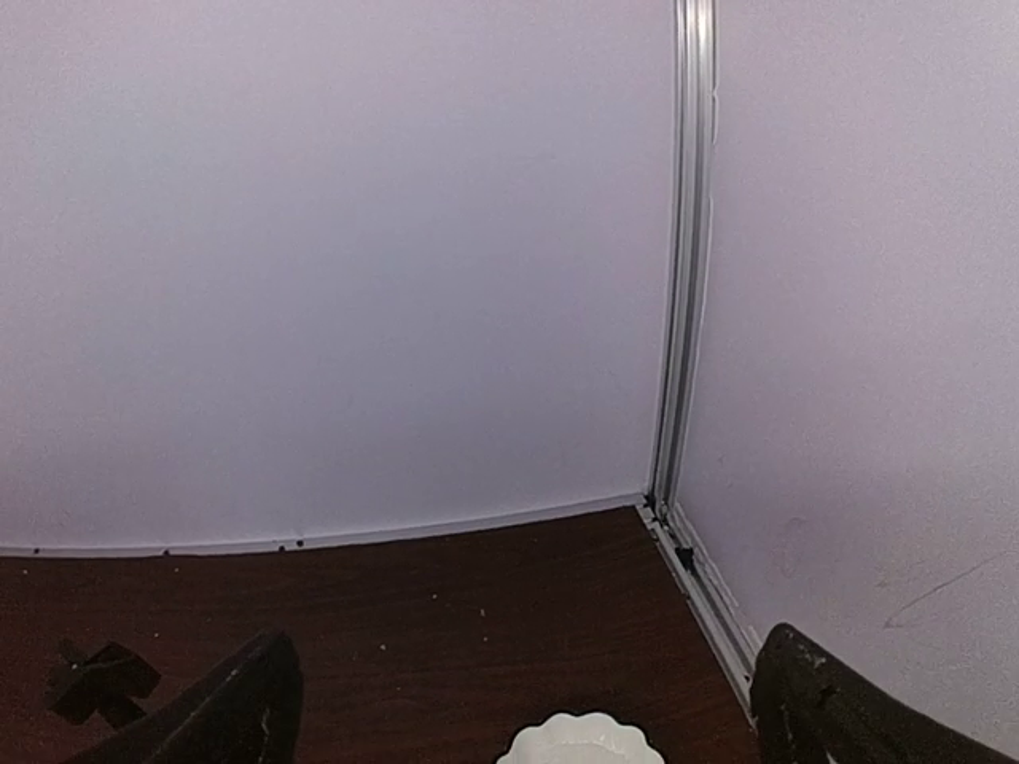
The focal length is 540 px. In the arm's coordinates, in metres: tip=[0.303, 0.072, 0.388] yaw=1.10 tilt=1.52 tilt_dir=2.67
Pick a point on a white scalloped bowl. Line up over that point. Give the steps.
White scalloped bowl: at (593, 739)
Going straight down, the gripper lands: below the image
Offset right in the image ≈ 0.041 m
Offset up in the image ≈ 0.147 m
Image right, in the arm's axes = (cos(yaw), sin(yaw)) = (cos(1.10), sin(1.10)) = (0.454, 0.891)
Image up, in the arm's axes = (-sin(yaw), cos(yaw)) = (-0.891, 0.454)
Move = offset right × image right + offset up × image up = 0.041 × (0.454, 0.891) + 0.147 × (-0.891, 0.454) = (-0.112, 0.103) m
Goal = tip + move = (0.303, 0.072) + (-0.112, 0.103) = (0.191, 0.175) m
Length of the move = √((-0.112)² + 0.103²) = 0.152 m
Lined up before moving (within 0.02 m)? 0.152 ≥ 0.02, so no
